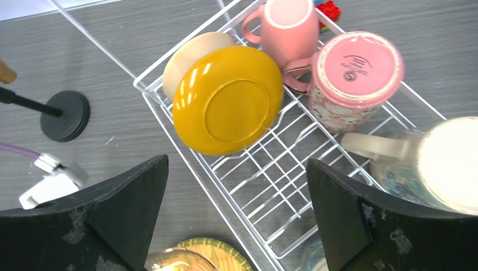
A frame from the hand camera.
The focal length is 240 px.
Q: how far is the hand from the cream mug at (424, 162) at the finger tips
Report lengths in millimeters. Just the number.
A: 152
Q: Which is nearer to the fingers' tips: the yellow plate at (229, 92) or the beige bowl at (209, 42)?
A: yellow plate
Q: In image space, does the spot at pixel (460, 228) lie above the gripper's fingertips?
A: no
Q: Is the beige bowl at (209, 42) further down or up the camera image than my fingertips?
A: up
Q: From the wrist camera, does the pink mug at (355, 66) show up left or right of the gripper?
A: right
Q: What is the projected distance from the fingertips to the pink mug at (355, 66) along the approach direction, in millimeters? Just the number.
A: 129
